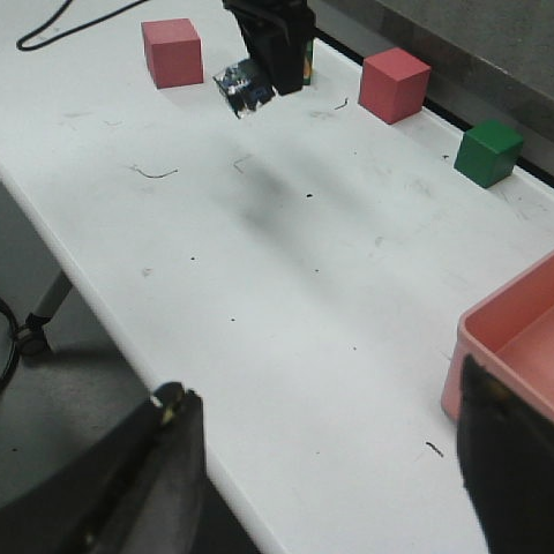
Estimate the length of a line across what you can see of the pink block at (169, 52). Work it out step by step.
True span ≈ 6.5 cm
Edge pixels: (146, 56), (200, 49)
Span in pixels = sqrt((200 - 146)^2 + (56 - 49)^2) = 54 px
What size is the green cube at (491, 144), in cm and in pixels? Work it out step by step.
True span ≈ 6.7 cm
Edge pixels: (474, 180), (502, 124)
Span in pixels = sqrt((502 - 474)^2 + (180 - 124)^2) = 63 px
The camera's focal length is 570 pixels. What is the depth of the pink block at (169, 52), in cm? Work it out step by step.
Depth = focal length * true span / span in pixels = 570 * 6.5 / 54 = 68.6 cm
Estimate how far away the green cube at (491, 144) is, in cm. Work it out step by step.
Depth = focal length * true span / span in pixels = 570 * 6.7 / 63 = 60.6 cm
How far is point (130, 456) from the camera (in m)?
0.083
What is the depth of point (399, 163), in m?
0.660
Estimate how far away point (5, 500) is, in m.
1.067
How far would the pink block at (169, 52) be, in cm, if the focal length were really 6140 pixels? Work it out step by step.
Depth = focal length * true span / span in pixels = 6140 * 6.5 / 54 = 739.1 cm
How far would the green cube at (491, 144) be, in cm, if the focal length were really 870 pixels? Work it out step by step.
Depth = focal length * true span / span in pixels = 870 * 6.7 / 63 = 92.5 cm
